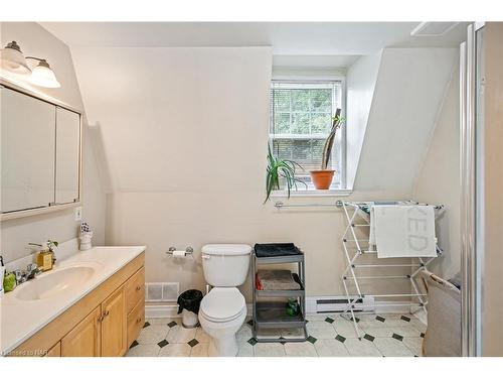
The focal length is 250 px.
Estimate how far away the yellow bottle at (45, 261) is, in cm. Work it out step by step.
Edge pixels: (44, 249), (44, 271)
Real size: about 13.6 cm
Size in pixels = 271 - 249 = 22 px
Distance = focal length * real size / size in pixels = 250 * 13.6 / 22 = 154.5 cm
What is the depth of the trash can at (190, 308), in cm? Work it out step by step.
Edge pixels: (191, 289), (186, 327)
Real size: about 35.1 cm
Size in pixels = sqrt((191 - 186)^2 + (327 - 289)^2) = 38 px
Distance = focal length * real size / size in pixels = 250 * 35.1 / 38 = 230.9 cm
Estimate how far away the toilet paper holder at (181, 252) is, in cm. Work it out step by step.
Edge pixels: (166, 252), (193, 252)
Real size: about 26.5 cm
Size in pixels = 193 - 166 = 27 px
Distance = focal length * real size / size in pixels = 250 * 26.5 / 27 = 245.4 cm
